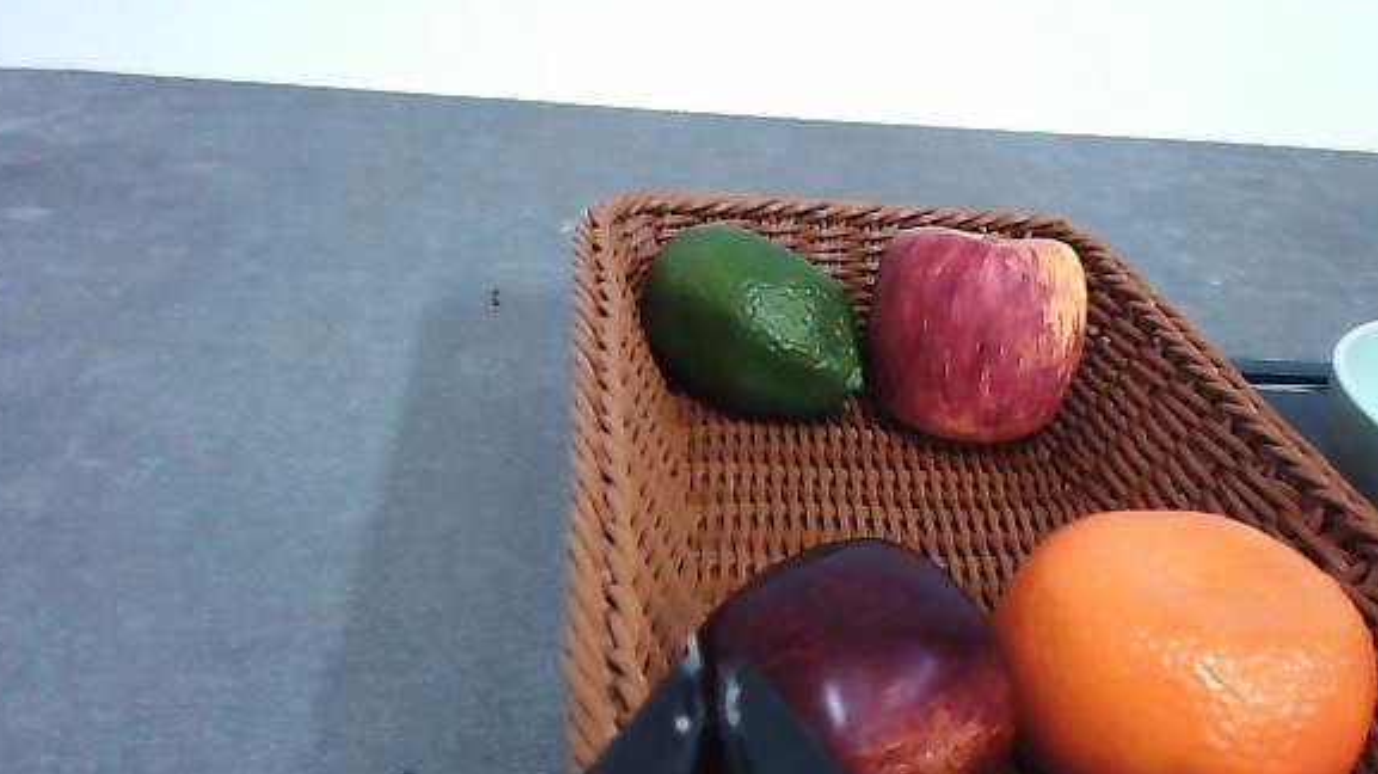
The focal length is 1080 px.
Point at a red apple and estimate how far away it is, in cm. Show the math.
Location: (973, 338)
Endpoints: (870, 324), (1079, 348)
Size in pixels = sqrt((1079 - 870)^2 + (348 - 324)^2) = 210 px
Real size ≈ 6.6 cm
Distance from the camera = focal length * real size / size in pixels = 1080 * 6.6 / 210 = 33.9 cm
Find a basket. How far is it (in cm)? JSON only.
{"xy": [693, 495], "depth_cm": 33.6}
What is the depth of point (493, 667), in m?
0.28
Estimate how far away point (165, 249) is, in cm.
46.6
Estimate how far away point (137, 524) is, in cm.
31.6
